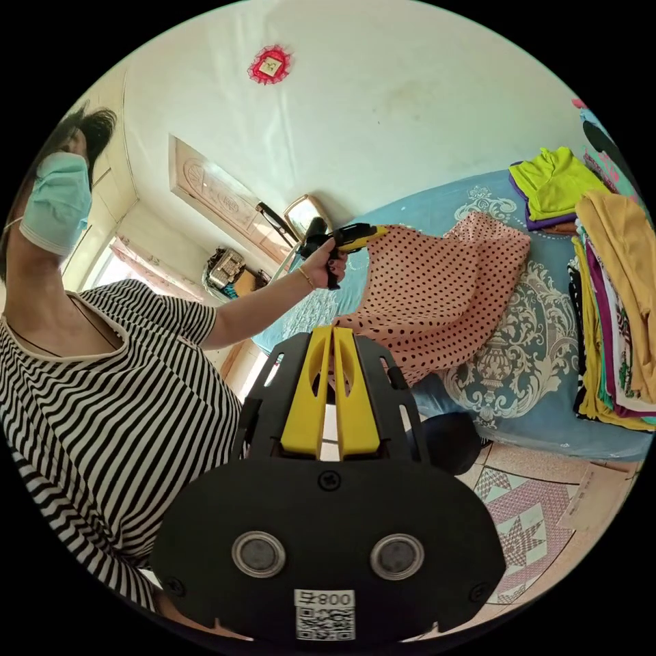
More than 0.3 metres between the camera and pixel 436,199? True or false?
true

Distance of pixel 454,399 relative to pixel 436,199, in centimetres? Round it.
90 centimetres

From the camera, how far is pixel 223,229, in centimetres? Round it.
222 centimetres

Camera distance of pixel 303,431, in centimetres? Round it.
6 centimetres

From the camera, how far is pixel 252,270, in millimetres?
2999 millimetres

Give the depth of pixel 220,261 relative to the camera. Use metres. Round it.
2.51 metres

